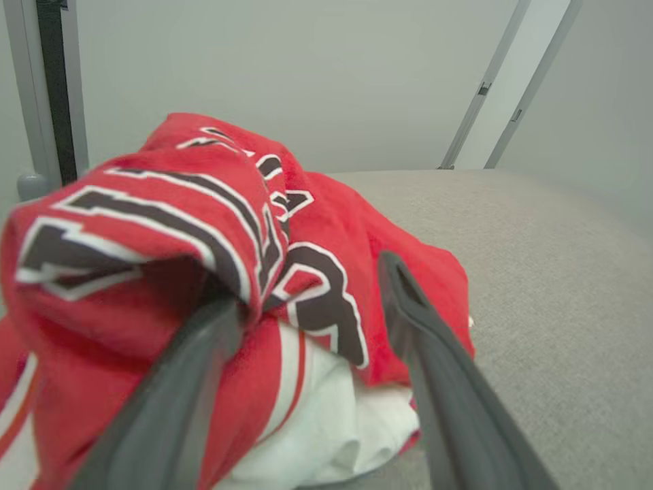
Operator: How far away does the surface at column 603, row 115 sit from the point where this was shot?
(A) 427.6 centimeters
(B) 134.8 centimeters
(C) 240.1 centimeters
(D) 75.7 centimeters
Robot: (D) 75.7 centimeters
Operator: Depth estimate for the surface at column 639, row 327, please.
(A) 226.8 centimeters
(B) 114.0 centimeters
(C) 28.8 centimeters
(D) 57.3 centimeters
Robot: (C) 28.8 centimeters
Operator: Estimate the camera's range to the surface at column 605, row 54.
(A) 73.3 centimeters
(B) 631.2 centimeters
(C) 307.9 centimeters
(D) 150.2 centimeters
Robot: (A) 73.3 centimeters
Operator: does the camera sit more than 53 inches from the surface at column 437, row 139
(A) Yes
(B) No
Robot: (B) No
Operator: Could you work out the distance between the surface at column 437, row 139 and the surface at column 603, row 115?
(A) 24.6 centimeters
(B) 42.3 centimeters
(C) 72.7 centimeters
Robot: (B) 42.3 centimeters
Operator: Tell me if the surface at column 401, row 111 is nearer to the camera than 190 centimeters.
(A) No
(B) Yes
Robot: (B) Yes
